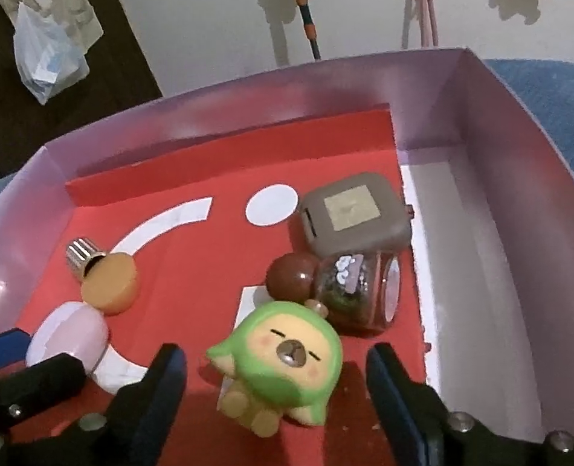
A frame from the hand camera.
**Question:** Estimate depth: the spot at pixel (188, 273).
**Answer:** About 199 millimeters

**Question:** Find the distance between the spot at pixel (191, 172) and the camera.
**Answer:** About 248 millimeters

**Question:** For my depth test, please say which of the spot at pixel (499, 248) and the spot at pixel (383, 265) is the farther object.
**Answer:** The spot at pixel (499, 248)

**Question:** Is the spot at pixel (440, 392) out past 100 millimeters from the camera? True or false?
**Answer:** True

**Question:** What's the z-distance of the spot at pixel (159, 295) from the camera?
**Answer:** About 193 millimeters

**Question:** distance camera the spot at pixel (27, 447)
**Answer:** About 59 millimeters

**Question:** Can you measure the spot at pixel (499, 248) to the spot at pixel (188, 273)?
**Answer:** About 162 millimeters

